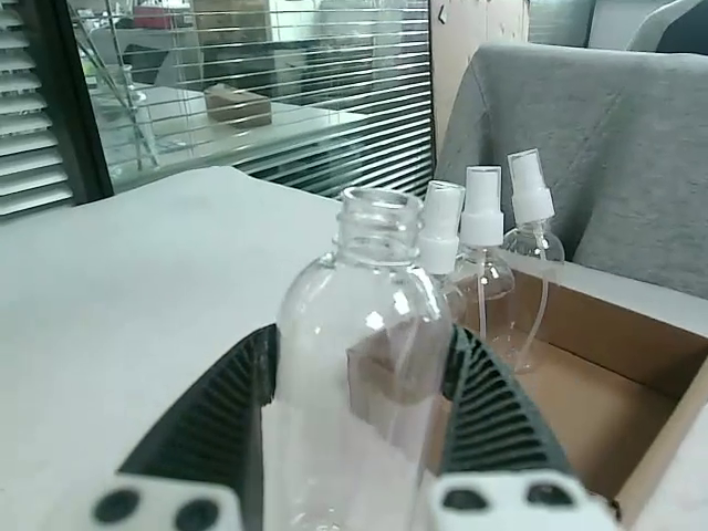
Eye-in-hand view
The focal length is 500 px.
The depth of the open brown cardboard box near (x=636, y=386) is 337 mm.
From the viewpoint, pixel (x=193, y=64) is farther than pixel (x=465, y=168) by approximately 236 mm.
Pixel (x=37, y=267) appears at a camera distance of 505 mm.
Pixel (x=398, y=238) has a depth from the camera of 120 mm.
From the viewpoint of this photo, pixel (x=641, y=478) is 207 mm away.
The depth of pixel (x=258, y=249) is 556 mm.
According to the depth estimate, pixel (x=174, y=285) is 479 mm from the camera.
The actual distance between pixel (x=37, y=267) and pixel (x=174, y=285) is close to 152 mm.
